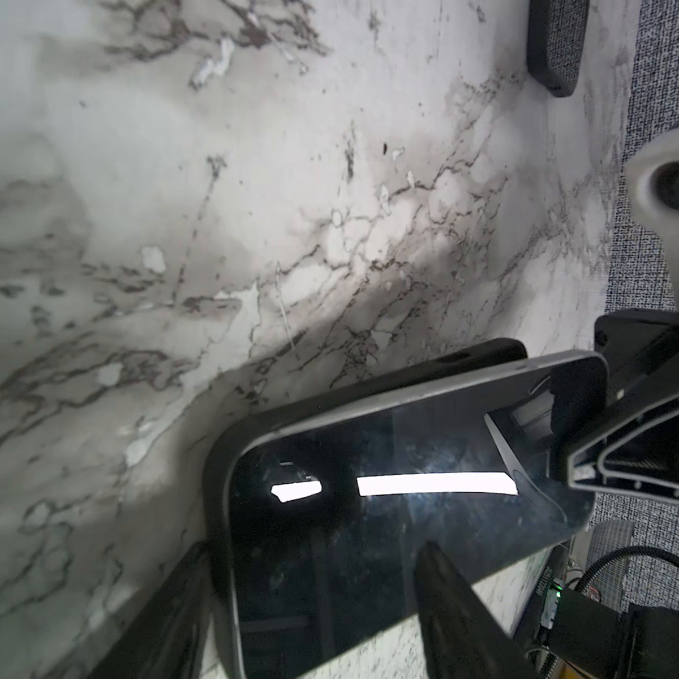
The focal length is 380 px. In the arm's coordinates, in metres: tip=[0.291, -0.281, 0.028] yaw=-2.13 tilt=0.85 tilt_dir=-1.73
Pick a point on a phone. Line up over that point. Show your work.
Phone: pixel (408, 465)
Spot straight below the gripper: (309, 568)
Gap right in the image ≈ 0.032 m
Gap up in the image ≈ 0.017 m
Image right, in the arm's axes = (cos(yaw), sin(yaw)) = (cos(-2.13), sin(-2.13)) = (-0.531, -0.848)
Image up, in the arm's axes = (-sin(yaw), cos(yaw)) = (0.848, -0.531)
Move = gap right × image right + gap up × image up = 0.032 × (-0.531, -0.848) + 0.017 × (0.848, -0.531) = (-0.003, -0.036) m
New position = tip + move = (0.291, -0.281) + (-0.003, -0.036) = (0.288, -0.317) m
Distance to move = √((-0.003)² + (-0.036)²) = 0.036 m
Lined up before moving (within 0.02 m)? 0.036 ≥ 0.02, so no
